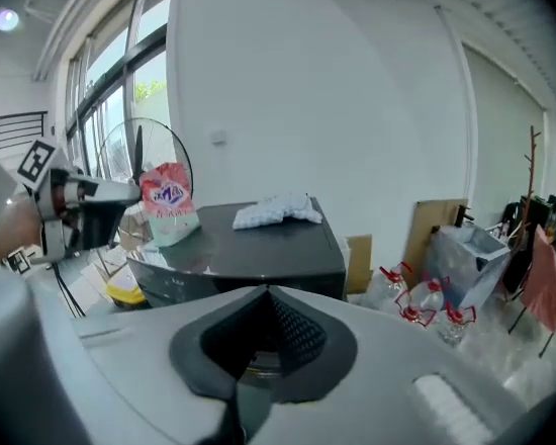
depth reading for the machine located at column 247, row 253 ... 33.1 centimeters
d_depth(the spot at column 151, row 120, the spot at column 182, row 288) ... 28.5 centimeters
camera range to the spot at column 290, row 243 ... 35.2 centimeters
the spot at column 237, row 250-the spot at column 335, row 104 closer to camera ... The spot at column 237, row 250
